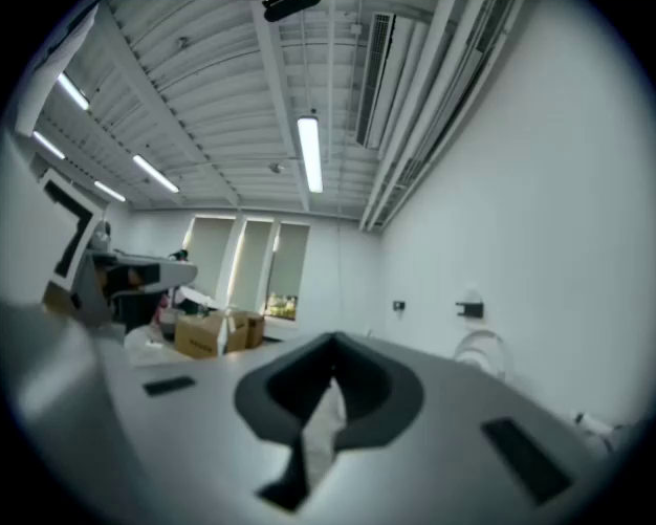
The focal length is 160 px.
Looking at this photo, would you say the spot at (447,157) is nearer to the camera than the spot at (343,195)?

Yep

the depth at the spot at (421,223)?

1.60 m

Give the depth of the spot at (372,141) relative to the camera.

1.38 m

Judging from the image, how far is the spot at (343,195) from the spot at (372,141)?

1.39 m

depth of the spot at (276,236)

3.30 m

